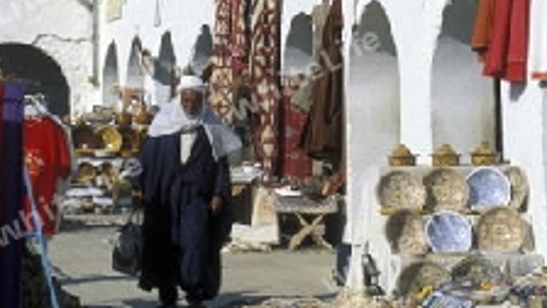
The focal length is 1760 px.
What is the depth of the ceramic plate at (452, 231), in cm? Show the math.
Edge pixels: (425, 231), (472, 231)
Real size ≈ 31.6 cm
Size in the image = 472 - 425 = 47 px
Depth = focal length * real size / size in the image = 1760 * 31.6 / 47 = 1183.3 cm
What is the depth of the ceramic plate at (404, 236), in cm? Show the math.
Edge pixels: (407, 210), (407, 256)
Real size ≈ 30.8 cm
Size in the image = 256 - 210 = 46 px
Depth = focal length * real size / size in the image = 1760 * 30.8 / 46 = 1178.4 cm
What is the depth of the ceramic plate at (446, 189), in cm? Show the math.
Edge pixels: (425, 189), (468, 189)
Real size ≈ 29.5 cm
Size in the image = 468 - 425 = 43 px
Depth = focal length * real size / size in the image = 1760 * 29.5 / 43 = 1207.4 cm
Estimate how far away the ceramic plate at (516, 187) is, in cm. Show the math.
Edge pixels: (514, 165), (522, 211)
Real size ≈ 32.6 cm
Size in the image = sqrt((522 - 514)^2 + (211 - 165)^2) = 47 px
Depth = focal length * real size / size in the image = 1760 * 32.6 / 47 = 1220.8 cm
